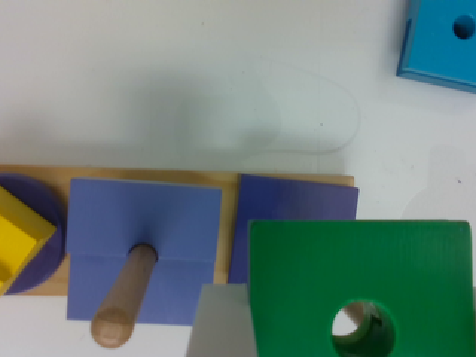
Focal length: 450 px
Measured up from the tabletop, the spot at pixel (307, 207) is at 1.5 in.
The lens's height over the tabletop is 13.0 in.
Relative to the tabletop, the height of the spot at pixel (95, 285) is 3.3 in.
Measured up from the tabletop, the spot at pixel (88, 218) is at 3.6 in.
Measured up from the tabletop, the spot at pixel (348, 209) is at 1.5 in.
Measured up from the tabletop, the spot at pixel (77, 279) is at 3.2 in.
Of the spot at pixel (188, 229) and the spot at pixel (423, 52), the spot at pixel (188, 229) is higher.
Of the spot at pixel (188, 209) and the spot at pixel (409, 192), the spot at pixel (188, 209) is higher.
